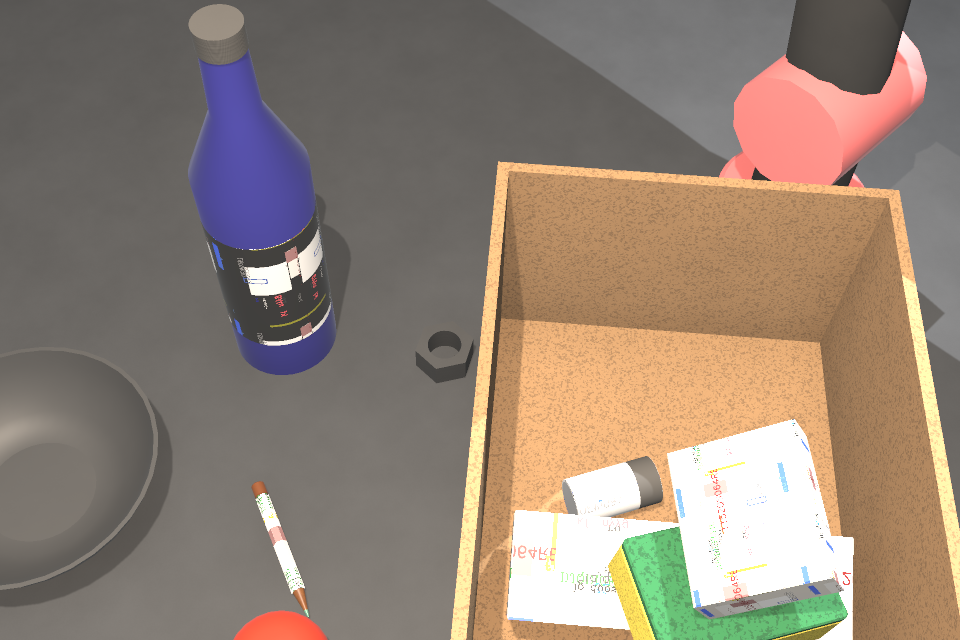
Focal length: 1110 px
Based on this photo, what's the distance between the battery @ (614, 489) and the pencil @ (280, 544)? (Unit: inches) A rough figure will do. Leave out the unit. 9
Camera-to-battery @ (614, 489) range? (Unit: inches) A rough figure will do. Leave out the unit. 29
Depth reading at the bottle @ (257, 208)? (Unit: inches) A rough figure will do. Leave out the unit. 27
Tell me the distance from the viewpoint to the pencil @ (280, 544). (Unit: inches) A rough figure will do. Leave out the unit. 29
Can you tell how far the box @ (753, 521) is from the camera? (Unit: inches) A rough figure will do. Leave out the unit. 23
